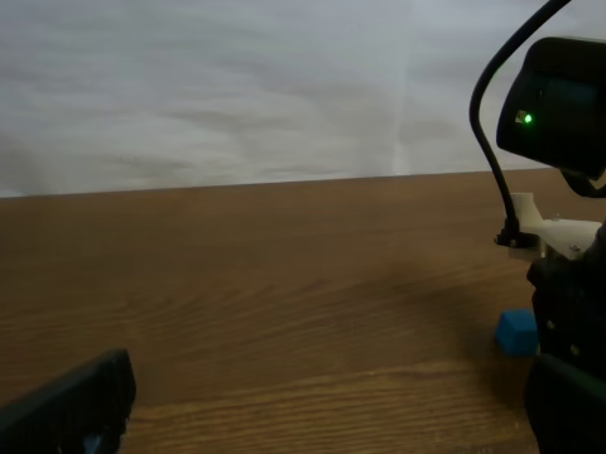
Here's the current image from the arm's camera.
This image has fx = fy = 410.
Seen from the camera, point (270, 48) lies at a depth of 554 millimetres.
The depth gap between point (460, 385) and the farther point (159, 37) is 218 millimetres.
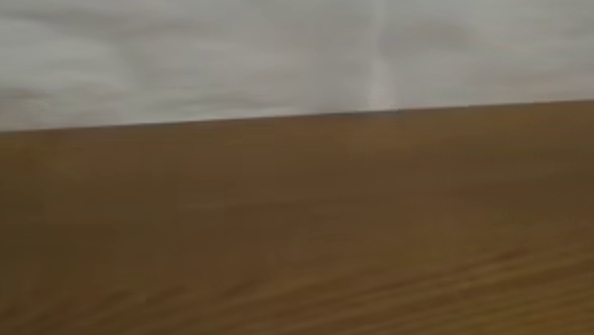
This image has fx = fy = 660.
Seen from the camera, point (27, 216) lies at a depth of 474 millimetres.
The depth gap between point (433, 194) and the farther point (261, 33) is 82 millimetres.
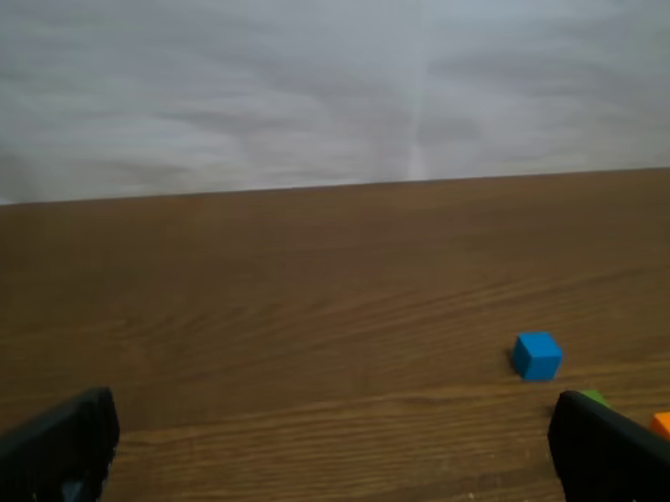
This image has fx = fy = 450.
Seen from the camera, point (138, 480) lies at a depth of 283 millimetres.
